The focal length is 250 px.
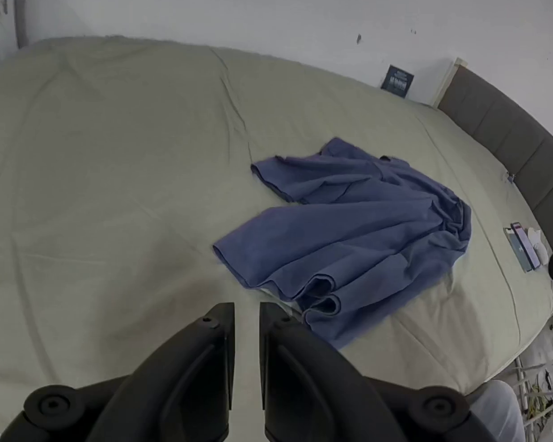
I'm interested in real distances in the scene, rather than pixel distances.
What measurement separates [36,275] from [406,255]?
427 mm

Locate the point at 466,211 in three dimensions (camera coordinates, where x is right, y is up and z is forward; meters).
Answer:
(0.366, 0.008, 0.405)

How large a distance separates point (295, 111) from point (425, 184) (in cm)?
30.3

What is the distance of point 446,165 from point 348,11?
776mm

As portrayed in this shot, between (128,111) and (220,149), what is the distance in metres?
0.18

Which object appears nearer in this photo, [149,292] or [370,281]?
[149,292]

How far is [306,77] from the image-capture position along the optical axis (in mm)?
716

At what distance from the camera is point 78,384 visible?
0.431 feet

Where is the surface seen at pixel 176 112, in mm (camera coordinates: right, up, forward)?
(-169, 184, 383)

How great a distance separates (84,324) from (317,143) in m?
0.44

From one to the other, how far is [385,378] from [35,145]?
1.760 ft

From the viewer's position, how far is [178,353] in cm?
6.9

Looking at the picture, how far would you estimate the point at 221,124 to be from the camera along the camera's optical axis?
15.60 inches

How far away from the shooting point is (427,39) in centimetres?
91.9

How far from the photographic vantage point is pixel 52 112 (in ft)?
0.95

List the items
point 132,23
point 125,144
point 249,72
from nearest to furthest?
point 125,144 → point 249,72 → point 132,23

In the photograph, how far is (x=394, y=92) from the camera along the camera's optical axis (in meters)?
1.15

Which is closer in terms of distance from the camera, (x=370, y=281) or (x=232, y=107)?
(x=370, y=281)

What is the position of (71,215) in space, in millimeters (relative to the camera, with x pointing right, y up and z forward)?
(-220, 1, 214)

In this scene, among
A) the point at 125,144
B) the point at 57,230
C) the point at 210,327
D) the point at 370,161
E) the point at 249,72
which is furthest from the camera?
the point at 249,72

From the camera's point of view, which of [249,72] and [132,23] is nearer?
[249,72]

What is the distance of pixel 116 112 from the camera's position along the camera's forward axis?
1.112ft

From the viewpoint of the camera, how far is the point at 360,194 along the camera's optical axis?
0.36m
